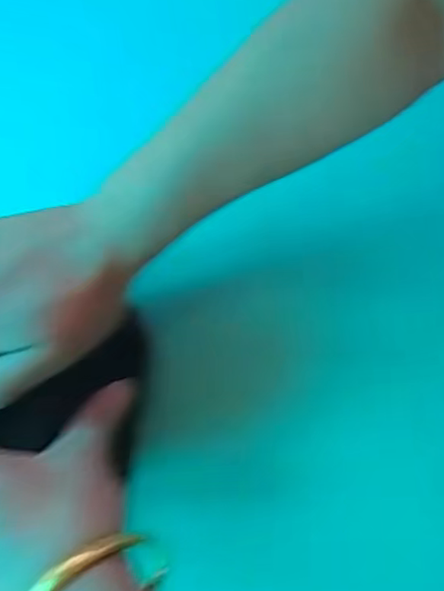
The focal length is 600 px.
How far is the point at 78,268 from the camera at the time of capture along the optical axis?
1.048 ft

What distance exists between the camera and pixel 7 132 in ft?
2.38

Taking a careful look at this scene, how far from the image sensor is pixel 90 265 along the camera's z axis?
1.048ft

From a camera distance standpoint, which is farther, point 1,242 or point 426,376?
point 426,376

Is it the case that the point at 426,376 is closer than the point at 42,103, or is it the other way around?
the point at 426,376

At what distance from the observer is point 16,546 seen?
0.895ft

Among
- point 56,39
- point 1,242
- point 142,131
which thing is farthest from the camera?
point 142,131

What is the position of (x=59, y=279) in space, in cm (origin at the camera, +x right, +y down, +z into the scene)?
(-7.7, -1.1, 32.0)

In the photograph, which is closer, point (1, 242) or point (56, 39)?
point (1, 242)

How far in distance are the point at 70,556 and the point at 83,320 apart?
0.10 metres

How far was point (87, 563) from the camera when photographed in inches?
10.35

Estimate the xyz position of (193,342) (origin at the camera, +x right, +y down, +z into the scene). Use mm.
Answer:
(-15, 26, 403)

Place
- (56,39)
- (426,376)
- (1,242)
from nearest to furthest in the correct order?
(1,242), (426,376), (56,39)

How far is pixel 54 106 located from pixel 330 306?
490 millimetres

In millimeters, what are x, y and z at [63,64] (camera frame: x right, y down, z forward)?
(-177, -265, 686)

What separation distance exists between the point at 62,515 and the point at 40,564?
0.055 feet

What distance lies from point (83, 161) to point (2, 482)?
1.743 ft

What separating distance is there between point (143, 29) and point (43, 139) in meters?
0.18

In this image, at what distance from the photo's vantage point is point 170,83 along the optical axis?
73.9cm

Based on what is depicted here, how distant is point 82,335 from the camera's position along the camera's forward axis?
32.4cm

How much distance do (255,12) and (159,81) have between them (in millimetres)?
148

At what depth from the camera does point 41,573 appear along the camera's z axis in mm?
264

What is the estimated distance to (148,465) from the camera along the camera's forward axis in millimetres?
394
